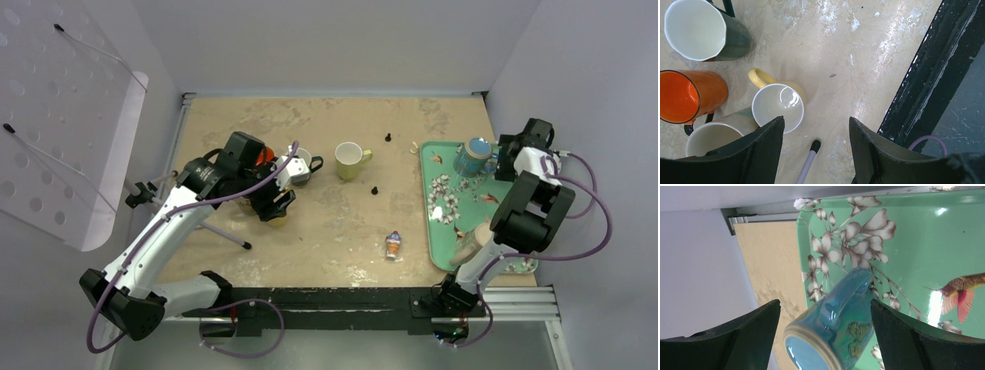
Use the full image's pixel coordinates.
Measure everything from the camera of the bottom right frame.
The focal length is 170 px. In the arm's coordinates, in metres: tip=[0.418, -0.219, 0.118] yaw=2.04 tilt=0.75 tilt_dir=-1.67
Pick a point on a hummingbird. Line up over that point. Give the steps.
Hummingbird: at (958, 286)
Going straight down, the gripper lands at: (834, 301)
Gap right in the image ≈ 0.093 m
Gap up in the image ≈ 0.010 m
Image right, in the arm's axes = (cos(yaw), sin(yaw)) = (cos(2.04), sin(2.04)) = (-0.452, 0.892)
Image up, in the arm's axes = (-sin(yaw), cos(yaw)) = (-0.892, -0.452)
Move = gap right · image right + gap up · image up = 0.093 · (-0.452, 0.892) + 0.010 · (-0.892, -0.452) = (-0.051, 0.078) m
Target = tip + move = (0.418, -0.219) + (-0.051, 0.078) = (0.367, -0.141) m
Length of the move = √((-0.051)² + 0.078²) = 0.093 m
Already lined up (within 0.02 m)? 0.093 ≥ 0.02, so no
